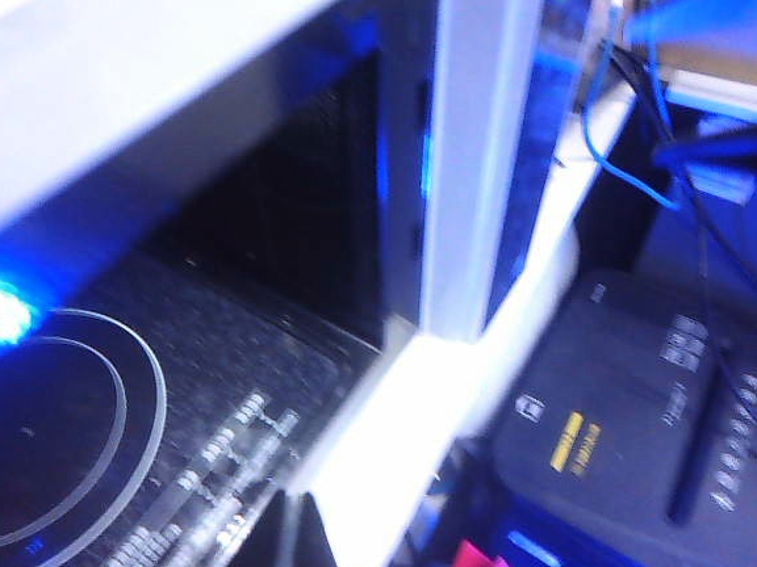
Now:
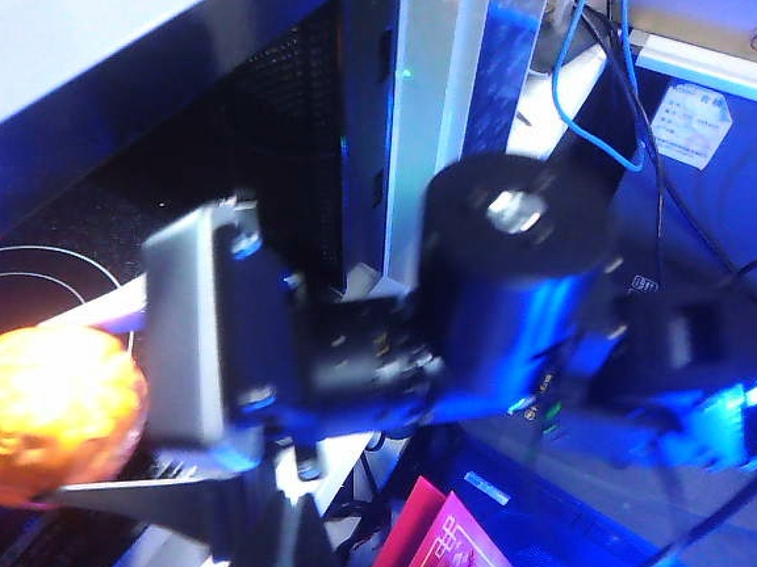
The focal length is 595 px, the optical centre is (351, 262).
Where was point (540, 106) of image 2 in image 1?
[573, 149]
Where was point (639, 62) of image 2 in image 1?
[670, 97]
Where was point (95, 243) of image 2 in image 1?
[125, 305]
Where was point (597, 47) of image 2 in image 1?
[624, 84]
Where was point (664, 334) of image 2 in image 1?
moved
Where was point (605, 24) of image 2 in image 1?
[631, 60]
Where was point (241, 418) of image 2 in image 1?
moved
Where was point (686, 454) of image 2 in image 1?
moved
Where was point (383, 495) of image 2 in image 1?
[423, 558]
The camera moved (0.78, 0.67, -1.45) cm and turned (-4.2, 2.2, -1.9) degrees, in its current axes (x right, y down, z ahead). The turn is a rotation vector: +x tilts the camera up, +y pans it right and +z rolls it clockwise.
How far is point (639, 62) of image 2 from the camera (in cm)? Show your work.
In image 1: (670, 97)
Lens distortion: small
Without the rotation = (670, 97) rotated by (4.2, -2.2, 1.9) degrees = (654, 63)
Parallax in x = 654 − 639 = 15 px
Pixels from centre = 654 − 351 = 303 px
Depth = (focal length × move right − pixels from centre × move ahead) / parallax = (595 × 0.78 − 303 × (-1.45)) / 15 = (464.1 − (-439.35)) / 15 = 903.45 / 15 = 60.2 cm
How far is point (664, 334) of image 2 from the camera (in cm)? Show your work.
In image 1: it moved, so can't triangulate
Depth by eye ≈ 21.0 cm
